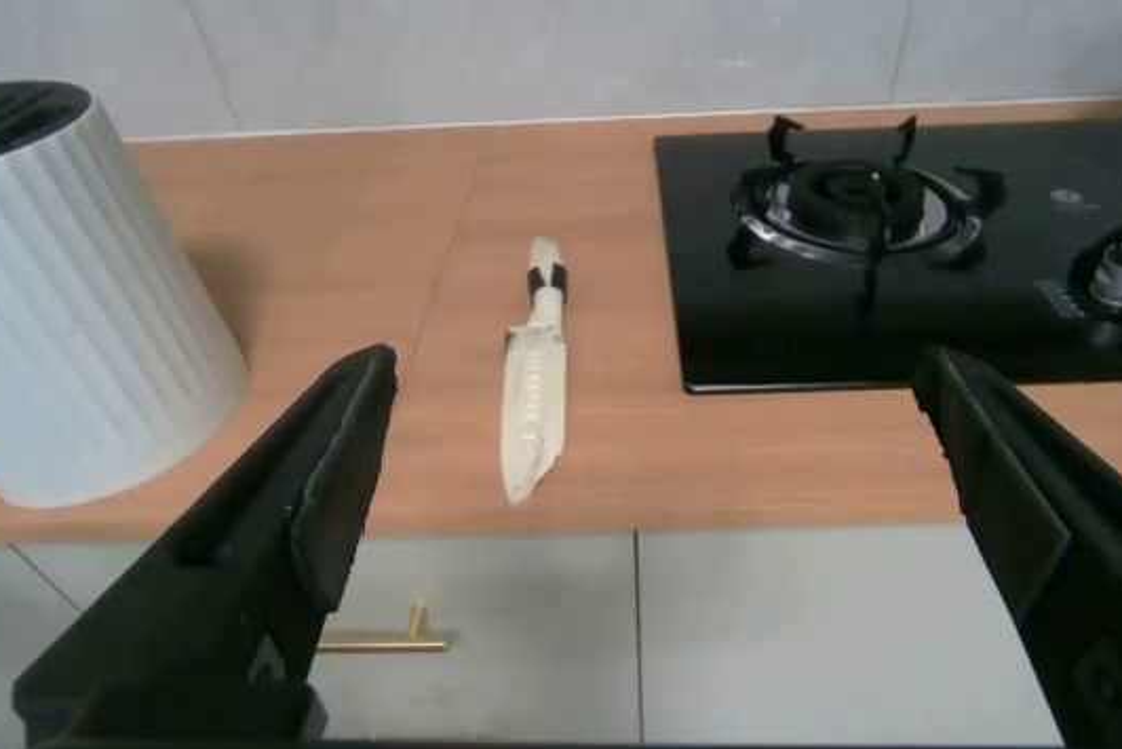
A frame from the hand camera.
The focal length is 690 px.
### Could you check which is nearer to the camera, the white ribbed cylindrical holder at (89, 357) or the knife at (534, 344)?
The white ribbed cylindrical holder is closest.

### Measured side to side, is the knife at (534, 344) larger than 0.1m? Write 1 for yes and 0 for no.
0

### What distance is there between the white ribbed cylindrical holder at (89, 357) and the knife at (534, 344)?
25.3cm or so.

